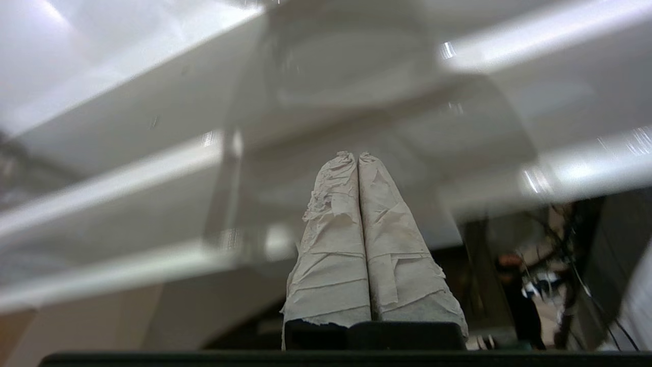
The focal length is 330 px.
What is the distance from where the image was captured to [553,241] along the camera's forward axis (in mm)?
836

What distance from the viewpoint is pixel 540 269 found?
0.851 m

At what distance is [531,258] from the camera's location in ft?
2.821

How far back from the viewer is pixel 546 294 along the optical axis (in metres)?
0.852

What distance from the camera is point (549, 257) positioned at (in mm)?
845

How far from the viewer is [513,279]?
2.846ft

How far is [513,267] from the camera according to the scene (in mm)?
858
